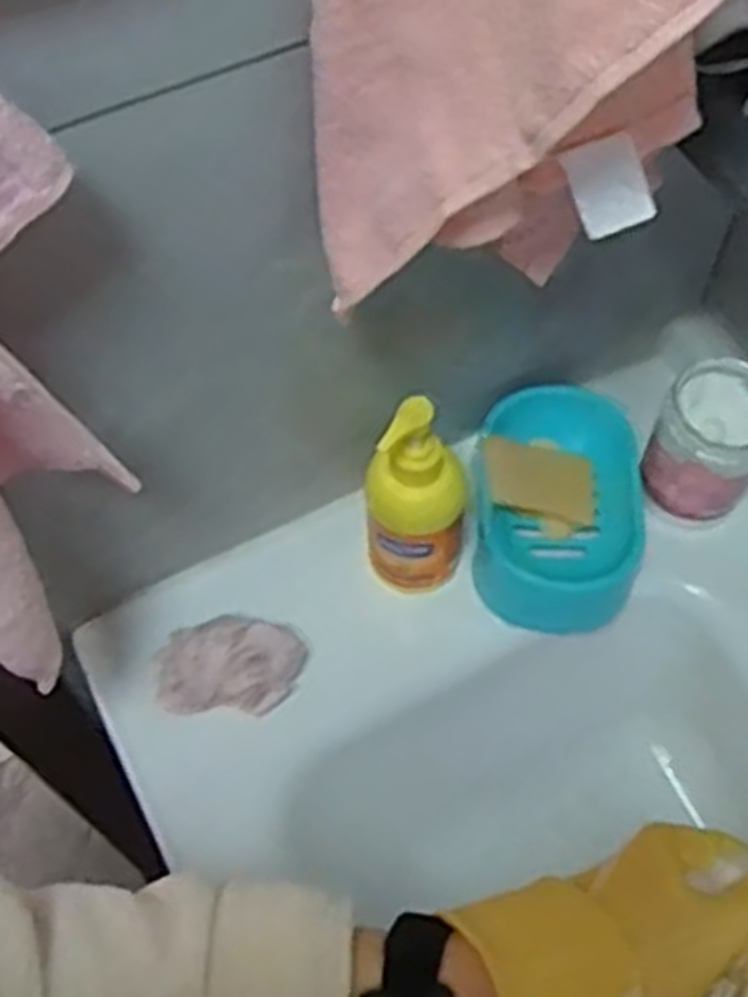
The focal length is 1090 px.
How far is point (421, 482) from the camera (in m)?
0.649
